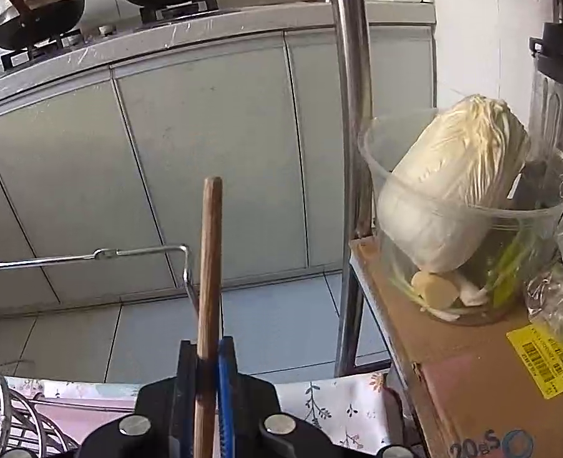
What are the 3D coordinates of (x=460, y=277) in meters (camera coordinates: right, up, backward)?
(0.181, -0.045, -0.355)

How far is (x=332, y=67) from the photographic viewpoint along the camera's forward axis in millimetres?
833

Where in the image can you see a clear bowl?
(452, 188)

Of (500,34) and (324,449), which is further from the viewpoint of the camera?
(500,34)

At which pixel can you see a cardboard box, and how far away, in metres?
(515, 413), 0.263 metres

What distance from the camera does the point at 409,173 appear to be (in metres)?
0.345

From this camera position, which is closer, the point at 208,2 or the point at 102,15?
the point at 208,2

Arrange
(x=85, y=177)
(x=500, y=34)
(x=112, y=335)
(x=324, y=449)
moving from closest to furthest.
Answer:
(x=324, y=449) < (x=500, y=34) < (x=85, y=177) < (x=112, y=335)

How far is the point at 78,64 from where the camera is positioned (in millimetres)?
708

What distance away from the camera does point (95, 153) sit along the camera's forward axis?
838 mm

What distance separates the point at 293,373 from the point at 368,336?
240 mm

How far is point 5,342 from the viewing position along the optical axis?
0.993m

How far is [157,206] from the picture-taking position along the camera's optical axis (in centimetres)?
94.8

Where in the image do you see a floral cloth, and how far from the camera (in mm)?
[328,401], 311 mm

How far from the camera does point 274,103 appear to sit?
859 mm

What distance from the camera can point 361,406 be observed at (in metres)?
0.302

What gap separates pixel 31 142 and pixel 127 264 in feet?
1.454

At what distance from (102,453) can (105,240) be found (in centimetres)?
101.7

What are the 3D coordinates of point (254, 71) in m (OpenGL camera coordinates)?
(-0.049, 0.351, -0.809)

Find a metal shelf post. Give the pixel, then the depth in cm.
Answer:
[352,88], 40.2 cm

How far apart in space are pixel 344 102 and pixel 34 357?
1111 millimetres

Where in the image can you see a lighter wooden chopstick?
(209, 276)
